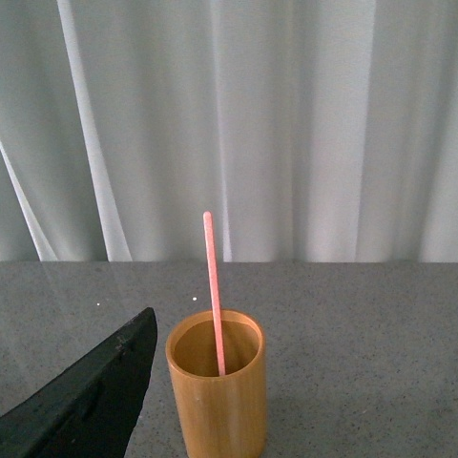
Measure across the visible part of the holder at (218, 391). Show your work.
Actual size ≈ 7.2 cm
Edges: (172, 384), (264, 383)
Apparent size = √((264 - 172)² + (384 - 383)²) = 92 px
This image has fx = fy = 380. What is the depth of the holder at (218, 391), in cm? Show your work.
Depth = focal length · actual size / apparent size = 380 · 7.2 / 92 = 29.7 cm
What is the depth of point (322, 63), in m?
0.486
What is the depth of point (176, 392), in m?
0.299
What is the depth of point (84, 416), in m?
0.068
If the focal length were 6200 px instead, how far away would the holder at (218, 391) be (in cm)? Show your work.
Depth = focal length · actual size / apparent size = 6200 · 7.2 / 92 = 485.2 cm
